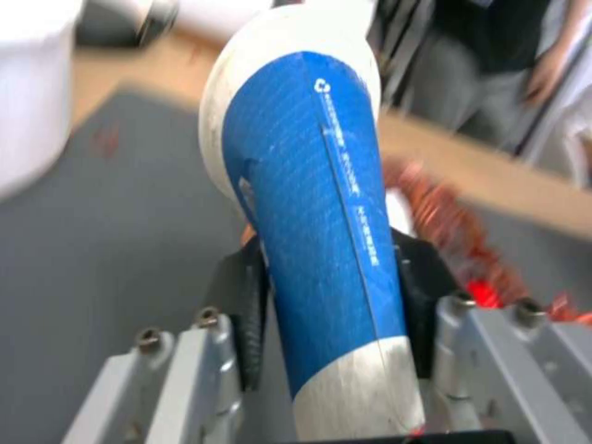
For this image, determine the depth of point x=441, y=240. 12.1 inches
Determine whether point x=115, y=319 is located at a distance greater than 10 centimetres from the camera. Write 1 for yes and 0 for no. 1
